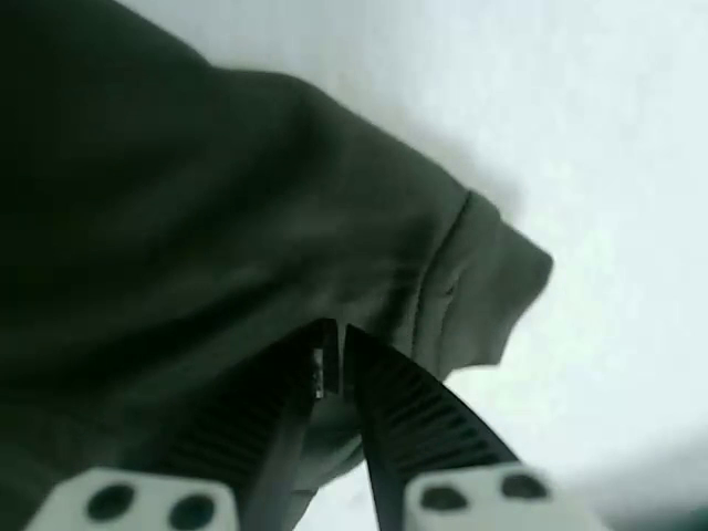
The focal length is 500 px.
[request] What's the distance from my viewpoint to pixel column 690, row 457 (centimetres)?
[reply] Approx. 16.3 centimetres.
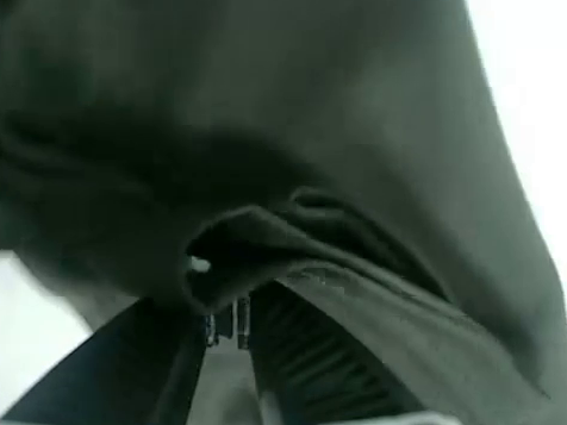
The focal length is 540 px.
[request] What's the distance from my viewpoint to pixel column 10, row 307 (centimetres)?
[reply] Approx. 15.2 centimetres.
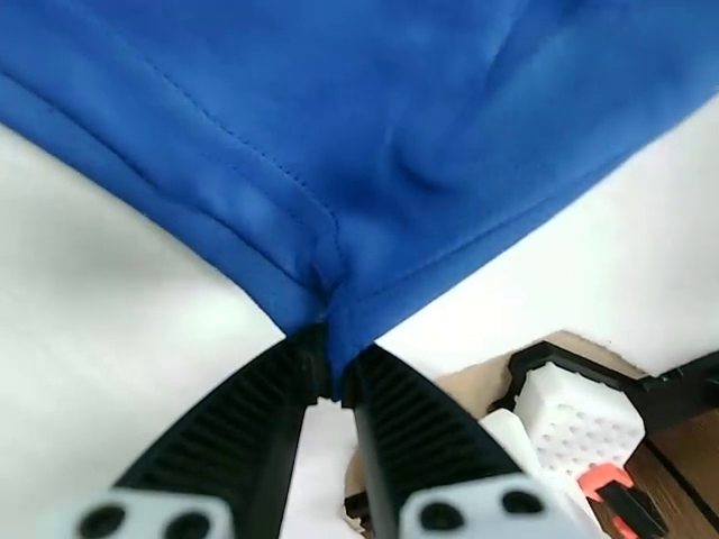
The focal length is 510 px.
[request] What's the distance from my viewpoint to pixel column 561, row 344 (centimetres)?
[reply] Approx. 18.9 centimetres.
